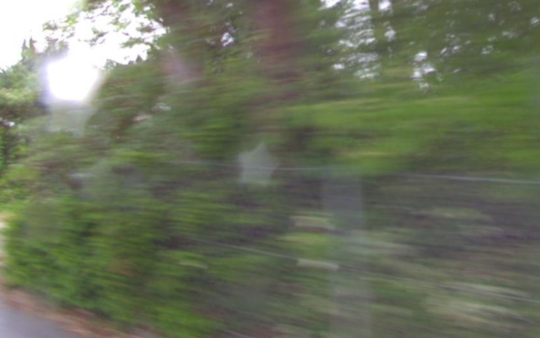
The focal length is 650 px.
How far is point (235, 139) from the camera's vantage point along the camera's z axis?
14.1 feet

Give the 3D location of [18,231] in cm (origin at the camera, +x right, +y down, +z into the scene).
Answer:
(-400, 95, 1076)

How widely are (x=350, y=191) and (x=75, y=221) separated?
9.47 meters

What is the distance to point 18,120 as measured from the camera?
16038mm

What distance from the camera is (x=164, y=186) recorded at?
194 inches

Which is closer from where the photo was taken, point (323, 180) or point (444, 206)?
point (323, 180)

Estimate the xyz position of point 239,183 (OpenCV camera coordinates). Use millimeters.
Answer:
(-185, 87, 4213)

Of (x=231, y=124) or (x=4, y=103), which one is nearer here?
(x=231, y=124)

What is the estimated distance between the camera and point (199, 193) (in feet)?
16.5

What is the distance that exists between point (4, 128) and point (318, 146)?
13546 mm

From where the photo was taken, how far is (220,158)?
4946 mm

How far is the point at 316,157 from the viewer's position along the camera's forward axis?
3.86 m

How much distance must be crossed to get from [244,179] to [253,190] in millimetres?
254

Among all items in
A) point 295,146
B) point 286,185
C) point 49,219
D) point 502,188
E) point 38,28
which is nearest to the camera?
point 502,188

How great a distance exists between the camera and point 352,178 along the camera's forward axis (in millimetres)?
3563

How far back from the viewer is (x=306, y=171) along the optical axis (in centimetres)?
405

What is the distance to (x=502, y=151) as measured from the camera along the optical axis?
3334 mm

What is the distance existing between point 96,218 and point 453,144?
1071 centimetres

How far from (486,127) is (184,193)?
269 centimetres

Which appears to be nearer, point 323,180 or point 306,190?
point 323,180

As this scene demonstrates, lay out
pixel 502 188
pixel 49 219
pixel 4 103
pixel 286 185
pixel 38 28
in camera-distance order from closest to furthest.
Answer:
pixel 502 188, pixel 286 185, pixel 49 219, pixel 4 103, pixel 38 28

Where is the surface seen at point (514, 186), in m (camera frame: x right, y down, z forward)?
(1.18, 0.08, 3.04)

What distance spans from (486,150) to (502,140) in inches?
11.8
